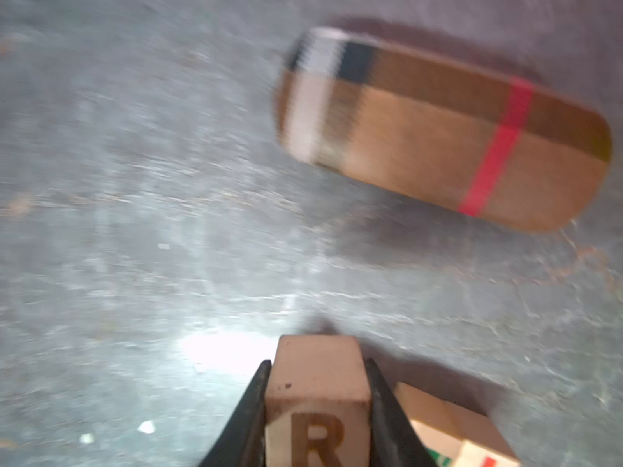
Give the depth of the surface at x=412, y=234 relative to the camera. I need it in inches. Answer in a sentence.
The camera is separated from the surface at x=412, y=234 by 6.3 inches.
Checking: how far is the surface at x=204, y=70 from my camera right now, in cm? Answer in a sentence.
The surface at x=204, y=70 sits 16.5 centimeters from the camera.
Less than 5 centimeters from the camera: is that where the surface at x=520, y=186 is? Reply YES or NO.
NO
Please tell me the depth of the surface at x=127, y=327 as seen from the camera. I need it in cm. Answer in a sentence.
The depth of the surface at x=127, y=327 is 18.5 centimeters.
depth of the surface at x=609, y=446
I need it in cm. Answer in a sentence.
The depth of the surface at x=609, y=446 is 15.9 centimeters.
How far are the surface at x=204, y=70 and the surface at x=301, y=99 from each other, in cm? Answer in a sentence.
Taking depth into account, the surface at x=204, y=70 and the surface at x=301, y=99 are 8.0 centimeters apart.
